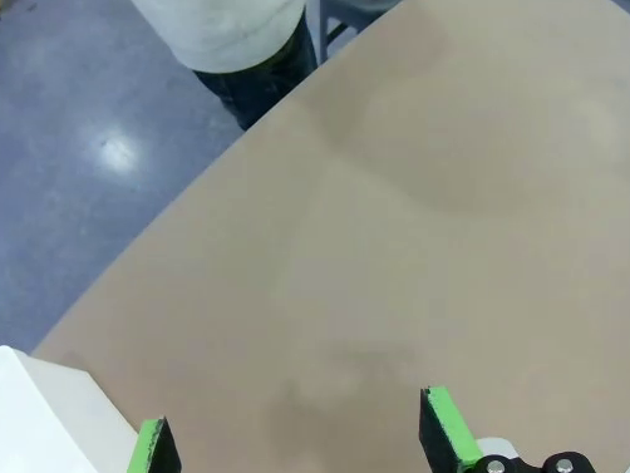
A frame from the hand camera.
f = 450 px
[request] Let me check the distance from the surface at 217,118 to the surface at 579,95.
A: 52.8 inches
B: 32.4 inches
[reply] A
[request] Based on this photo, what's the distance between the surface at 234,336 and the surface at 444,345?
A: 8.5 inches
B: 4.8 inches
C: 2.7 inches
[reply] A
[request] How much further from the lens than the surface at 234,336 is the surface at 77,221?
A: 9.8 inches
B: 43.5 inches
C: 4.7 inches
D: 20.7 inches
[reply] B
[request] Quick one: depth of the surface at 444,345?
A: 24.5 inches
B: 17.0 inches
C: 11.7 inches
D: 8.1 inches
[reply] B
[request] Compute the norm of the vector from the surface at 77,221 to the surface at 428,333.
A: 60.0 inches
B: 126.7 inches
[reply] A
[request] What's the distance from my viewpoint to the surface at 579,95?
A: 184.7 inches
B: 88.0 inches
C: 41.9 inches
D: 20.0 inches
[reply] D
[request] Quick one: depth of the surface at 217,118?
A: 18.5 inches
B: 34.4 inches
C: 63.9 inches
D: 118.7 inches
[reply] C
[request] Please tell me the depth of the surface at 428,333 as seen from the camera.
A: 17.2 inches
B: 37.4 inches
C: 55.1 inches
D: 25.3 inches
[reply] A
